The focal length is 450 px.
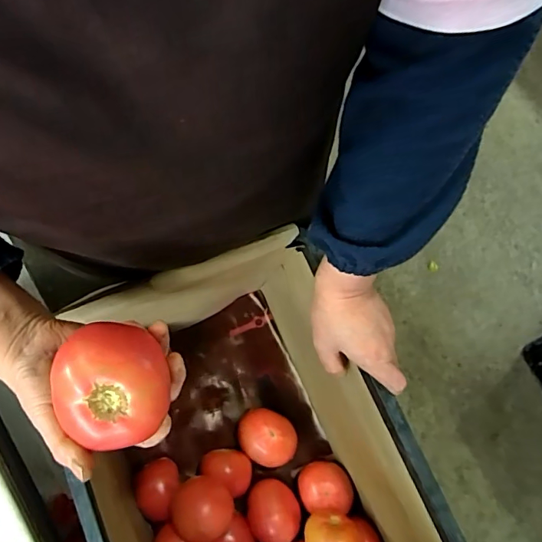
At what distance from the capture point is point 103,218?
27.6cm

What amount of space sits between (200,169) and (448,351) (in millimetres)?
1279

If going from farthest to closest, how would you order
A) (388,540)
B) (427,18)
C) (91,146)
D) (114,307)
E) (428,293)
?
(428,293) > (388,540) > (114,307) > (427,18) > (91,146)

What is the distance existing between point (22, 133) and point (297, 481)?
619mm

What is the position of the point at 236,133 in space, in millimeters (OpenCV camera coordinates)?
(-23, -80, 258)

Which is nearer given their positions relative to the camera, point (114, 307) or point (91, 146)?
point (91, 146)

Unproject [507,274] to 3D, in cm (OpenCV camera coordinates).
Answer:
(70.1, 1.0, 151.9)

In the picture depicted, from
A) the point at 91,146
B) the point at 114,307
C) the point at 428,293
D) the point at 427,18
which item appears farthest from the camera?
the point at 428,293

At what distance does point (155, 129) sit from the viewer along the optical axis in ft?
0.743

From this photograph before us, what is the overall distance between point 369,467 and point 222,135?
492 millimetres

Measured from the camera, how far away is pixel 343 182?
0.407 m

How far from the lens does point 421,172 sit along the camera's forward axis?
36.0 centimetres

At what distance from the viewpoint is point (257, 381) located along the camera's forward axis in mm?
707

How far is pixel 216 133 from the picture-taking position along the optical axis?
0.249 meters

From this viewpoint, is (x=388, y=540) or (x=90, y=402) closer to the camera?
(x=90, y=402)

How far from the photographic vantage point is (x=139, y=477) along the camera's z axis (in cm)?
59.7

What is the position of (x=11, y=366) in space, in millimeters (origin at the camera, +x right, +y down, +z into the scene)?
(-200, 73, 310)

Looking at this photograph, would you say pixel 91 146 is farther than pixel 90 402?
No

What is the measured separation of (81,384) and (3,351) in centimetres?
9.7

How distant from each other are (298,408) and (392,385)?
0.269 meters

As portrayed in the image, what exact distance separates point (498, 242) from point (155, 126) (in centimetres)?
145.9

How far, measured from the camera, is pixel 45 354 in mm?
316

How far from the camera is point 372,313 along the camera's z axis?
0.467 m
